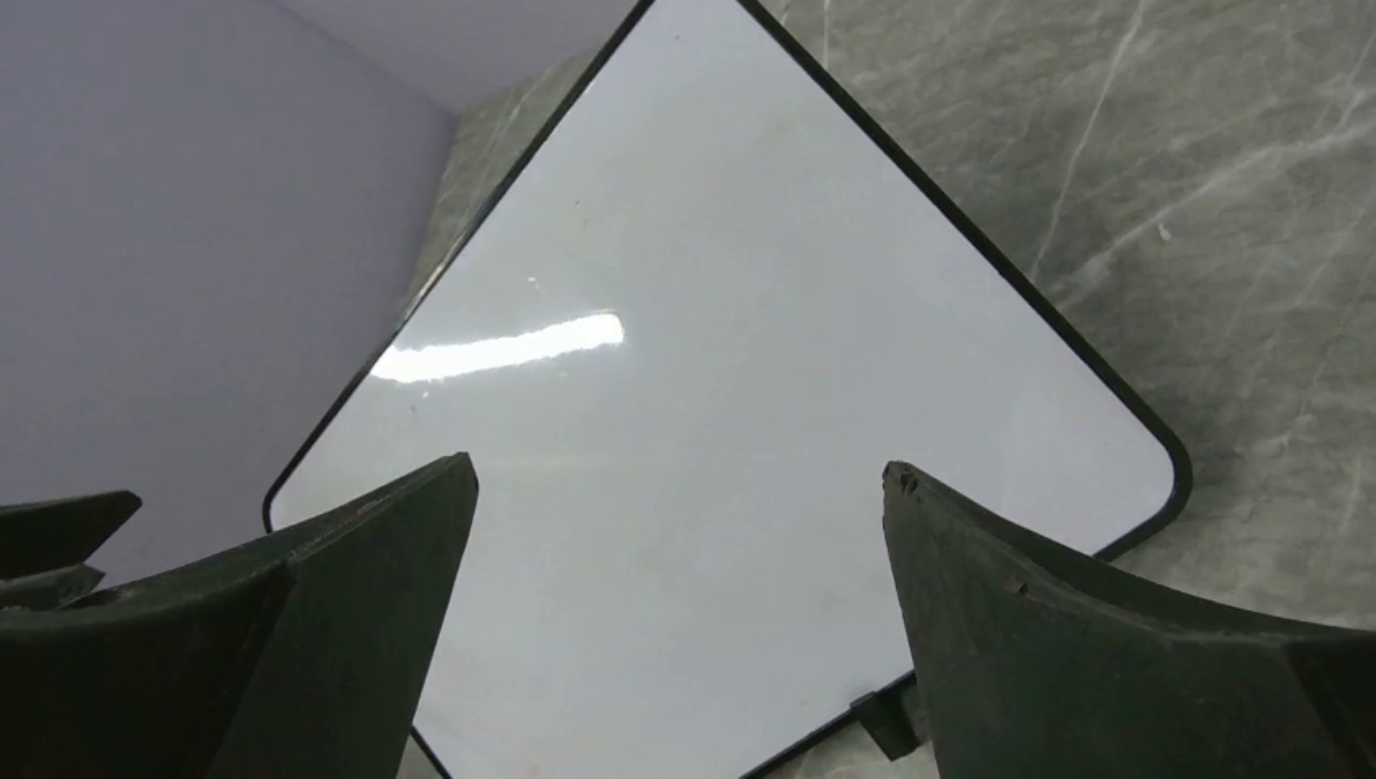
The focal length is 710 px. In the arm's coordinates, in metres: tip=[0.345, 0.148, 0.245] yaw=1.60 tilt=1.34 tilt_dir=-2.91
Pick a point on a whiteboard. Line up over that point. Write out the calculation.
Whiteboard: pixel (724, 323)
Where the gripper would land: (1037, 579)
Error right in the picture ~ -0.075 m
Error up in the picture ~ 0.104 m
Picture right, in the arm's axes = (cos(yaw), sin(yaw)) = (cos(1.60), sin(1.60)) = (-0.029, 1.000)
Picture up, in the arm's axes = (-sin(yaw), cos(yaw)) = (-1.000, -0.029)
Move = error right * picture right + error up * picture up = -0.075 * (-0.029, 1.000) + 0.104 * (-1.000, -0.029) = (-0.102, -0.078) m
Goal = tip + move = (0.345, 0.148) + (-0.102, -0.078) = (0.243, 0.070) m
Length of the move = sqrt((-0.102)**2 + (-0.078)**2) = 0.128 m
Lined up to begin with (within 0.02 m)? 0.128 >= 0.02, so no
